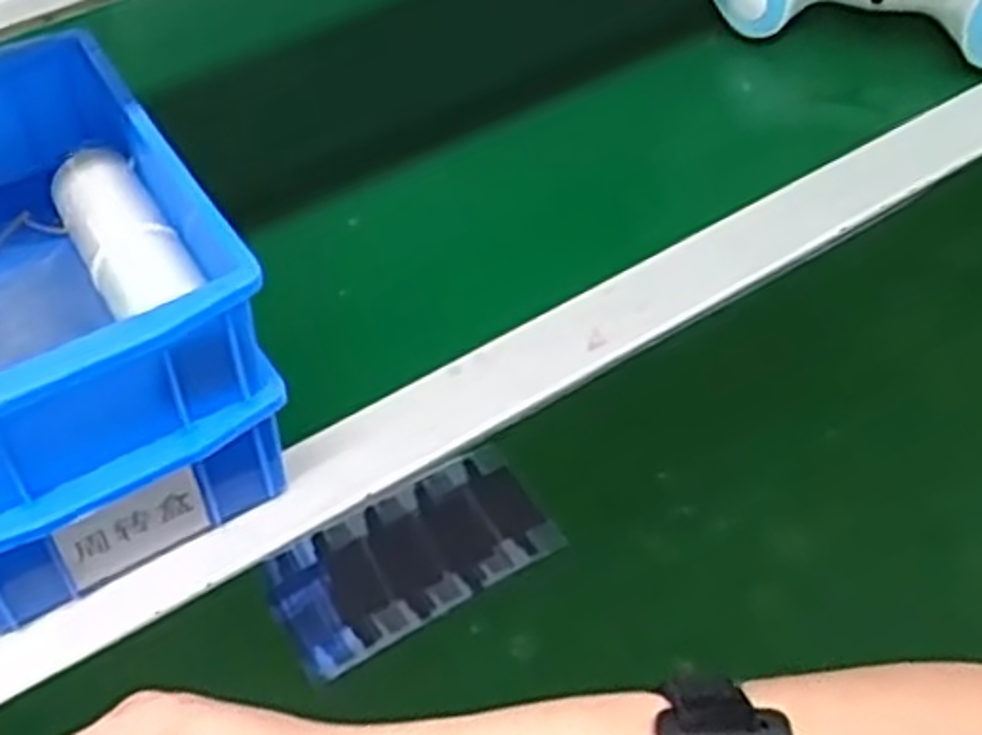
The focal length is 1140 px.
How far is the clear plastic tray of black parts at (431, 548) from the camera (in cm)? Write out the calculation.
Endpoints: (283, 631), (528, 491)
Real size ≈ 10.8 cm
Apparent size = √((528 − 283)² + (631 − 491)²) = 282 px
Distance = focal length × real size / apparent size = 1140 × 10.8 / 282 = 43.7 cm
